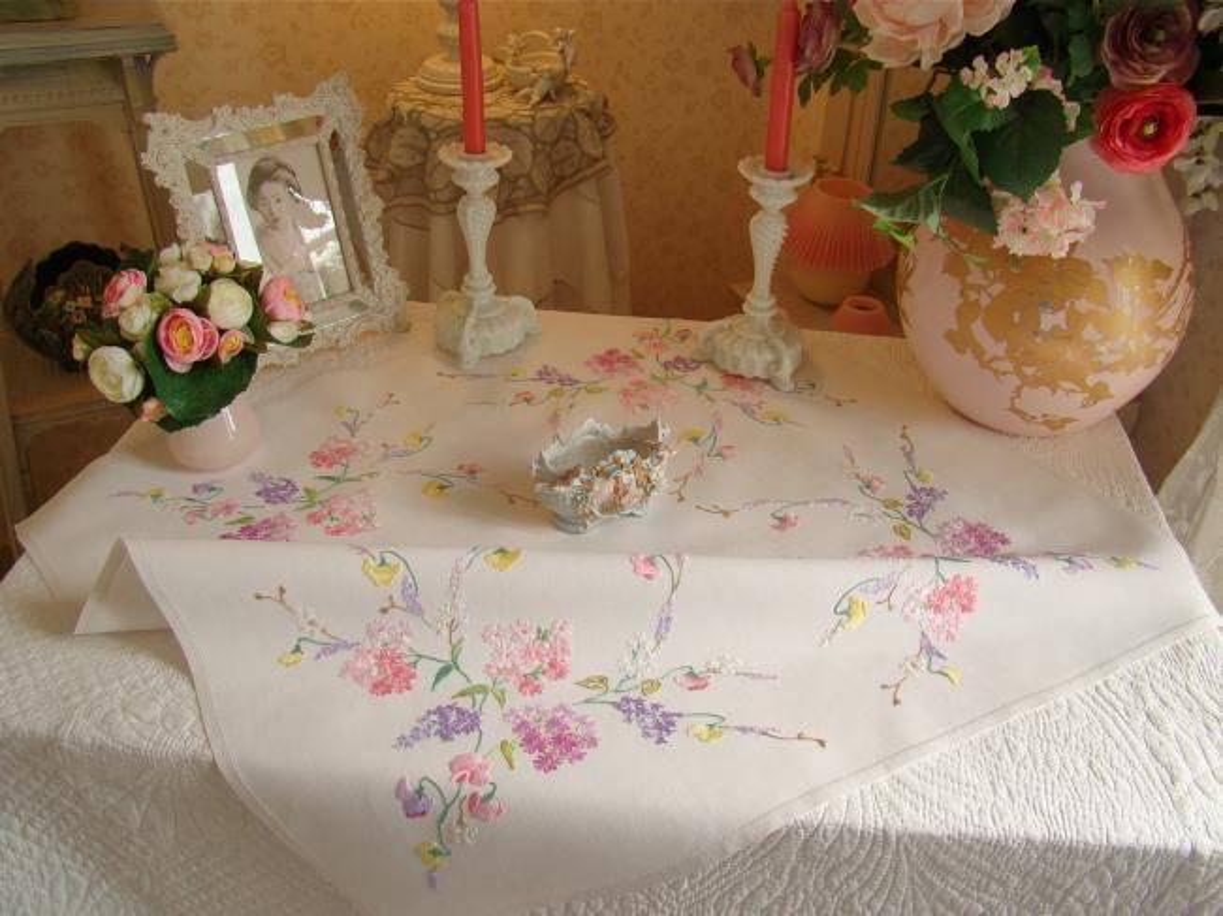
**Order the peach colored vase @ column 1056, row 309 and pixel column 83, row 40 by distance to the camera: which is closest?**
The peach colored vase @ column 1056, row 309

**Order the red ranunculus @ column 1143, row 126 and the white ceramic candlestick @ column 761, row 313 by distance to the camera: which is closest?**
The red ranunculus

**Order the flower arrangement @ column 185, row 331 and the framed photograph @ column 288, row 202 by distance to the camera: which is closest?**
The flower arrangement

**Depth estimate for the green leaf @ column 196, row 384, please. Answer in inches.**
50.5 in

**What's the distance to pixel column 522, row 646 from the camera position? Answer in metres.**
1.169 m

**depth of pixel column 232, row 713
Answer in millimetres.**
1121 mm

